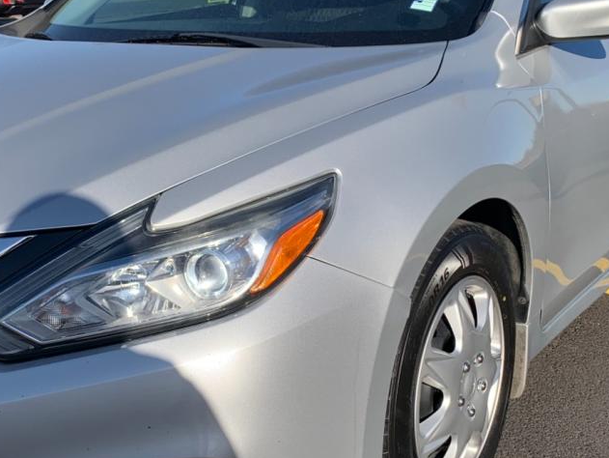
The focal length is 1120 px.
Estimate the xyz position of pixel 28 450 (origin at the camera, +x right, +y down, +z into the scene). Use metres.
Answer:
(-0.49, 0.40, 1.96)

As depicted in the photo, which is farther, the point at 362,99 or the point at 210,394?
the point at 362,99

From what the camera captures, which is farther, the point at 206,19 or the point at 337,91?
the point at 206,19

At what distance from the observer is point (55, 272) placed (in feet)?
6.57

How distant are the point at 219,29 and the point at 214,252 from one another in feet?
4.18

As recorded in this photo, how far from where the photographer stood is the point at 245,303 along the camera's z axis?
204 centimetres

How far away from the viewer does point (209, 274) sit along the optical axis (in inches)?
80.5

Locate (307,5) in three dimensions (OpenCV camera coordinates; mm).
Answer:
(6, -635, 3205)

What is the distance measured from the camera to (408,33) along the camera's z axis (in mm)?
2953

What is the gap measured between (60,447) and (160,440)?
0.18 meters

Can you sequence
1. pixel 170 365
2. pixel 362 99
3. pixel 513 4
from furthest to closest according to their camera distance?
1. pixel 513 4
2. pixel 362 99
3. pixel 170 365

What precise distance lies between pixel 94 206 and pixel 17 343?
0.30 meters

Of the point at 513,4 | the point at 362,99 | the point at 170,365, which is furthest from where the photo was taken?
the point at 513,4

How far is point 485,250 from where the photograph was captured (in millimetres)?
2668

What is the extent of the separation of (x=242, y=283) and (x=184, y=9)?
1591mm

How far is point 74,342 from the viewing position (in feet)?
6.51

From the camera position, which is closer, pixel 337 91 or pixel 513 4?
pixel 337 91

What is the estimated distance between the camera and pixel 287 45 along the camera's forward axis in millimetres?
2932

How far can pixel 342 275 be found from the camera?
216 centimetres

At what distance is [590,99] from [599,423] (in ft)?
3.16

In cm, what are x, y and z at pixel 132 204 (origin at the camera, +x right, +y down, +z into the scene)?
(-32, -5, 209)

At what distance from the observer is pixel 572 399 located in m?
3.57

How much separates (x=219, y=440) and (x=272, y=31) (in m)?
1.41
